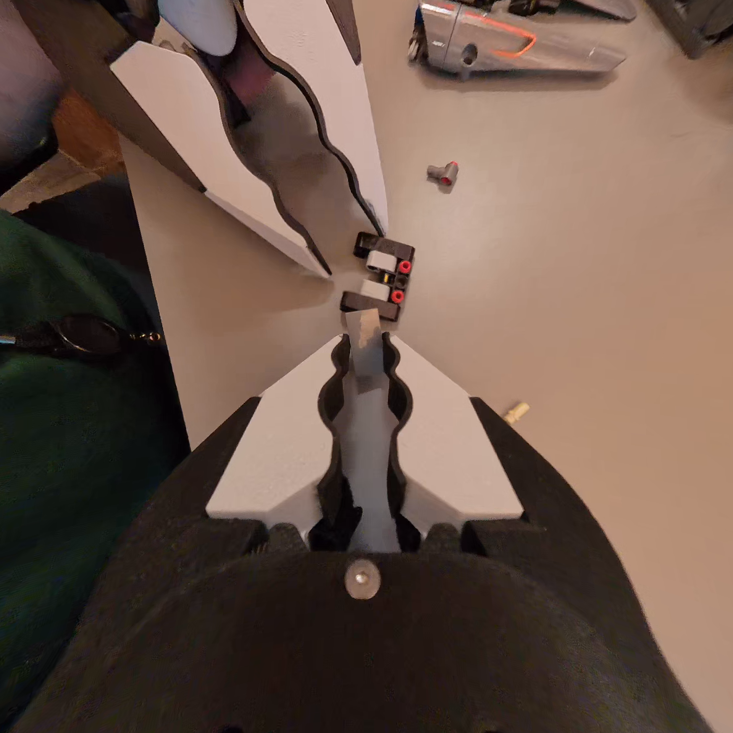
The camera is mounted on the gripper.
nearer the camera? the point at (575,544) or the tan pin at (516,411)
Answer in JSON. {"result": "point at (575,544)"}
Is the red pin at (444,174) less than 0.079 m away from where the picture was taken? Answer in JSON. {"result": false}
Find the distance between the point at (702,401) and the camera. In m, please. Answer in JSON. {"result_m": 0.138}
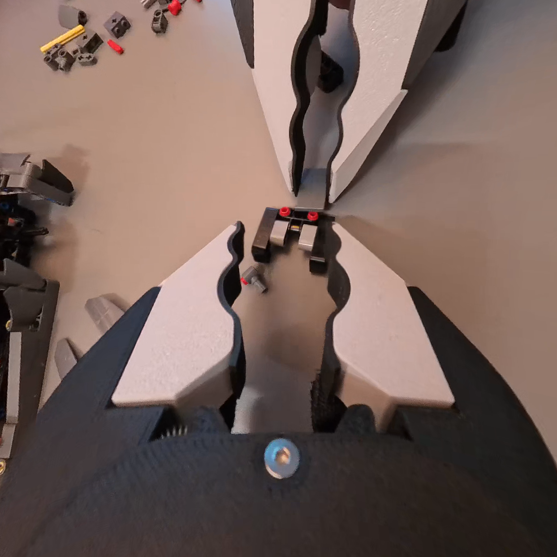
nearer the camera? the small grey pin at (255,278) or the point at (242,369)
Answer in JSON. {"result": "point at (242,369)"}
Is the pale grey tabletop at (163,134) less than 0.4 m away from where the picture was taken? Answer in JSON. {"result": true}
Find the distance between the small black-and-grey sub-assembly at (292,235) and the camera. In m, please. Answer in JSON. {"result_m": 0.166}
